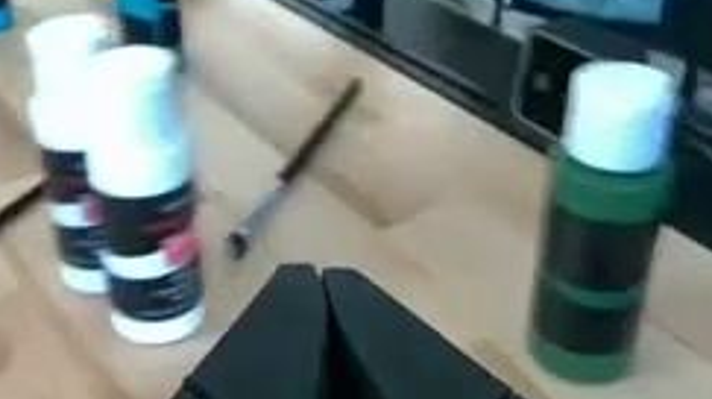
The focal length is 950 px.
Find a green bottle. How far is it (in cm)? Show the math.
Pixel: (602, 218)
Edges: (545, 211), (657, 230)
Size in the image = sqrt((657 - 545)^2 + (230 - 211)^2) = 114 px
Real size: about 3.1 cm
Distance from the camera = focal length * real size / size in the image = 950 * 3.1 / 114 = 25.8 cm
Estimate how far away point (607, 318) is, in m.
0.28
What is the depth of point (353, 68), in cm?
50.1
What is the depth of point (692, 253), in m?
0.35
